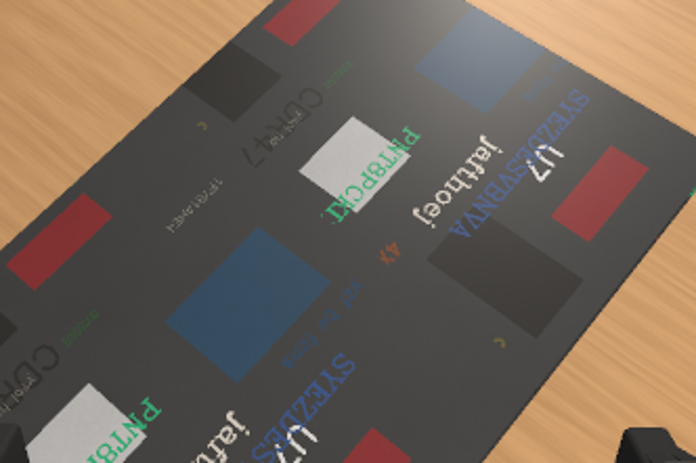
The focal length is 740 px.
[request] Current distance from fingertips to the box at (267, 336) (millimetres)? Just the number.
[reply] 56
